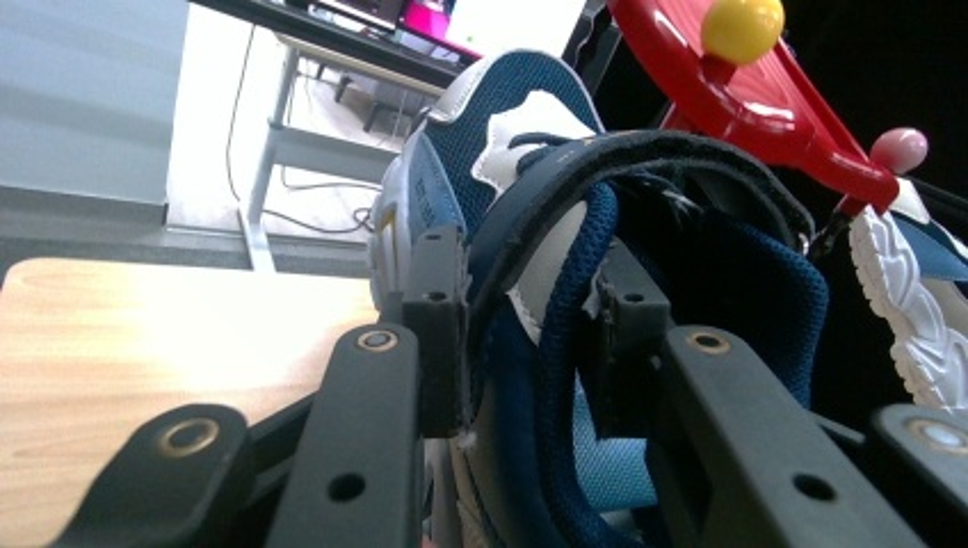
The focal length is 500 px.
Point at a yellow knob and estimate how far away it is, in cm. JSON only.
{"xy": [731, 35], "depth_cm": 20.6}
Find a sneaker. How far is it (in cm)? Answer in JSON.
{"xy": [909, 256], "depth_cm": 38.8}
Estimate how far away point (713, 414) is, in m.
0.059
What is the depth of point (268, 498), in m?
0.062
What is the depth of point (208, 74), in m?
1.900
